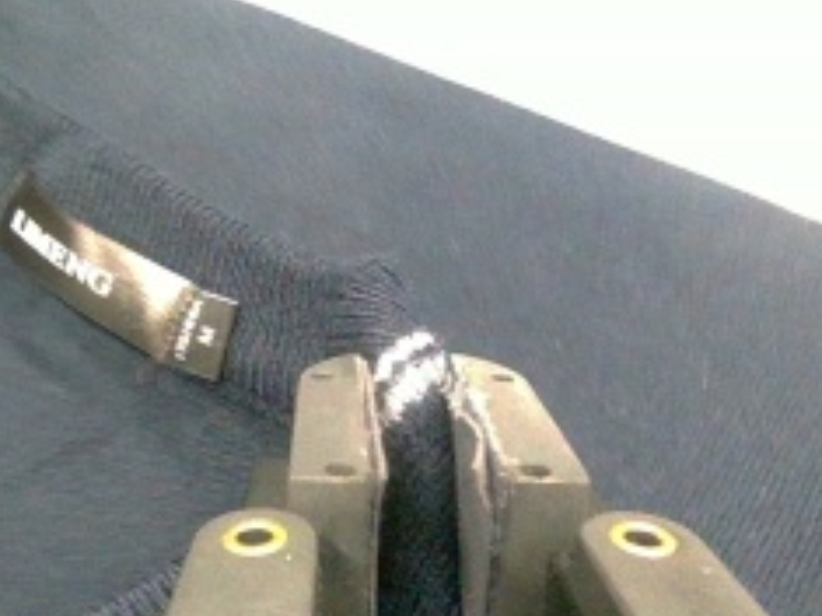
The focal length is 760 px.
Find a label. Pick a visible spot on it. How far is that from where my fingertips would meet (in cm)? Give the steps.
Where the fingertips would meet: at (405, 446), depth ≈ 11.2 cm
Label: at (120, 288), depth ≈ 15.7 cm
Forward = object depth - fingertip depth = 15.7 - 11.2 = 4.5 cm
Right of the fingertips ≈ -5.5 cm
Down from the fingertips ≈ -3.0 cm
Total distance = sqrt(forward^2 + right^2 + down^2) = sqrt(4.5^2 + (-5.5)^2 + (-3.0)^2) = 7.7 cm
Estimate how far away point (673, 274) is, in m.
0.173
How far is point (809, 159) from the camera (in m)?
0.220
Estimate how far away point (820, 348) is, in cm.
15.9
